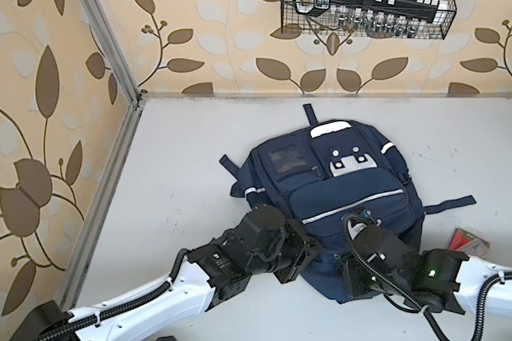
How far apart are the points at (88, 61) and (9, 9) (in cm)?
27.2
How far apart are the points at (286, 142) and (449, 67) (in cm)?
52.4
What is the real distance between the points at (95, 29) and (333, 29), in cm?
61.5
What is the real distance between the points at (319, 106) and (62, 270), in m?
0.763
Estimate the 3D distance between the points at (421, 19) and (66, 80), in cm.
79.2
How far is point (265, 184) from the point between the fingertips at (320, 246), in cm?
21.9
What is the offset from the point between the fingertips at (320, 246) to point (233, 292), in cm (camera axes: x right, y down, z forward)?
-13.5, 1.7, -20.1
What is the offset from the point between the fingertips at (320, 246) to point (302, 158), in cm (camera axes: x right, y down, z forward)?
-3.6, -16.1, 20.9
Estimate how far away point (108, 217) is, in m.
0.995
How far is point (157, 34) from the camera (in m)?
1.115
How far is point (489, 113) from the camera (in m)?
1.189
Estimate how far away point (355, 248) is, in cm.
60.7
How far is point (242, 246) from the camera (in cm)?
63.4
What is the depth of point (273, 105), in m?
1.216
